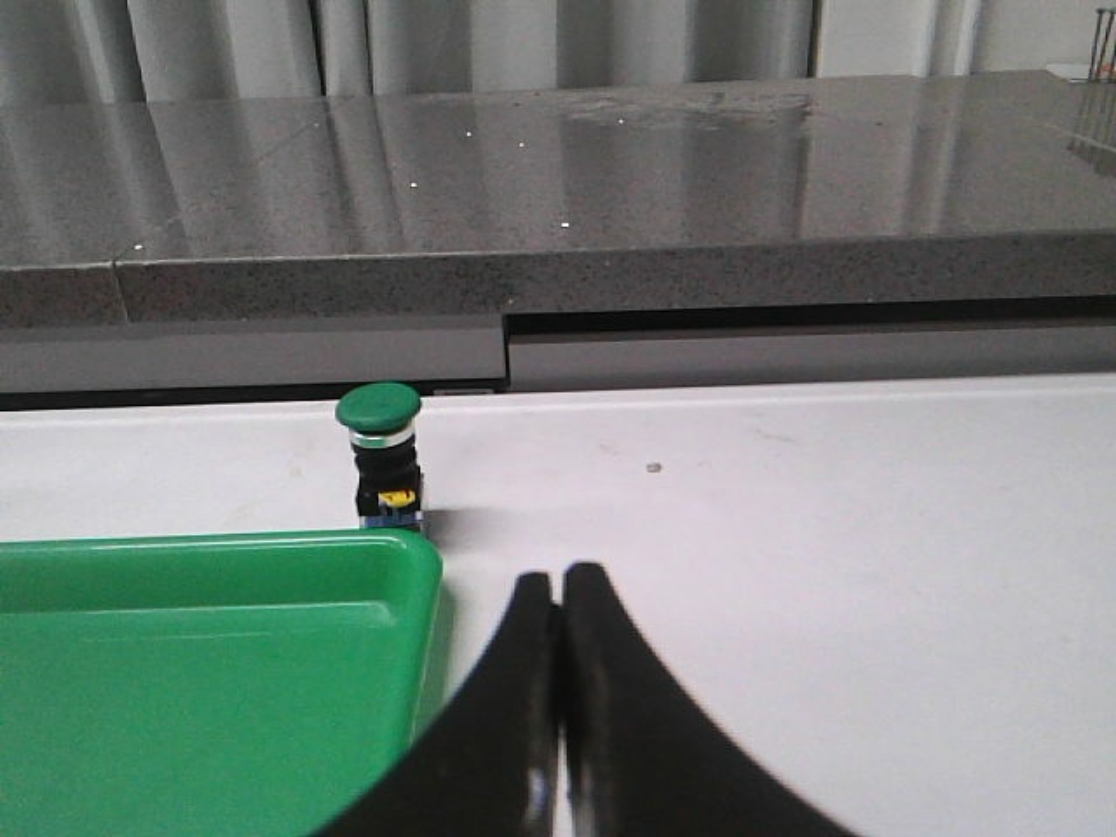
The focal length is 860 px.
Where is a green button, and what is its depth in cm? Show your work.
Location: (377, 408)
Endpoints: (337, 408), (419, 408)
Size in pixels = 419 - 337 = 82 px
Physical size ≈ 3.7 cm
Distance = focal length × physical size / size in pixels = 860 × 3.7 / 82 = 38.8 cm
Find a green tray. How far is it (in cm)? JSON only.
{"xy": [215, 684], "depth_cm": 34.8}
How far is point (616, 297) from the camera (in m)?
0.519
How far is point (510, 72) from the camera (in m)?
1.122
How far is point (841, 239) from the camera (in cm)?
50.5
